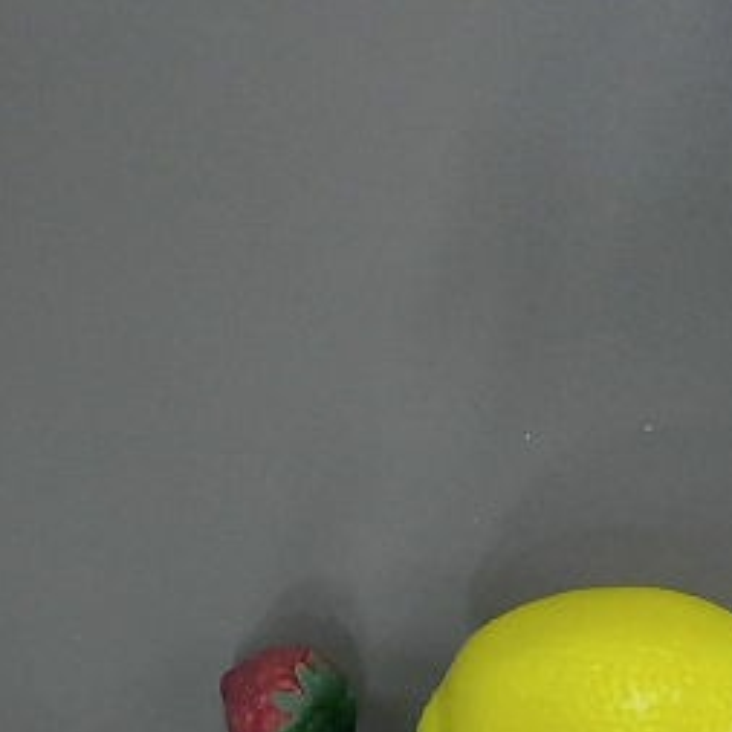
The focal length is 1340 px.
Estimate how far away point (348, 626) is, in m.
0.36
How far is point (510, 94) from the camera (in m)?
0.35
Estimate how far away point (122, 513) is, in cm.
37.5
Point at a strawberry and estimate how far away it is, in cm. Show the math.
Position in the image: (287, 710)
Edges: (225, 722), (355, 692)
Apparent size = sqrt((355 - 225)^2 + (722 - 692)^2) = 133 px
Physical size: about 3.3 cm
Depth = focal length * physical size / apparent size = 1340 * 3.3 / 133 = 33.2 cm
